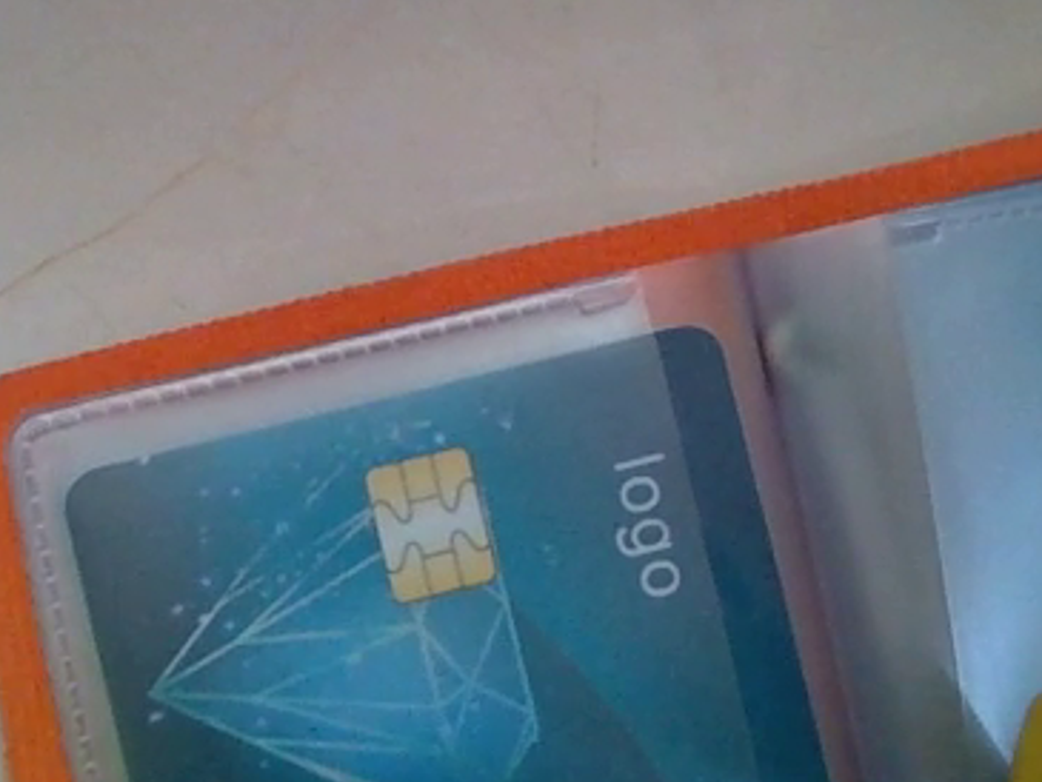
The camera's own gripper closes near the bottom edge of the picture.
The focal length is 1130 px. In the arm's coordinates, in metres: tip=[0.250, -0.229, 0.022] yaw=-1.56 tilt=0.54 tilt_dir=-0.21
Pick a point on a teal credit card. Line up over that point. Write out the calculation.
Teal credit card: pixel (412, 740)
Spot straight below the gripper: (485, 755)
Offset right in the image ≈ -0.006 m
Offset up in the image ≈ 0.001 m
Image right, in the arm's axes = (cos(yaw), sin(yaw)) = (cos(-1.56), sin(-1.56)) = (0.011, -1.000)
Image up, in the arm's axes = (-sin(yaw), cos(yaw)) = (1.000, 0.011)
Move = offset right · image right + offset up · image up = -0.006 · (0.011, -1.000) + 0.001 · (1.000, 0.011) = (0.001, 0.006) m
Target = tip + move = (0.250, -0.229) + (0.001, 0.006) = (0.251, -0.223) m
Distance to move = √(0.001² + 0.006²) = 0.006 m
Lined up before the move (within 0.02 m)? 0.006 < 0.02, so yes
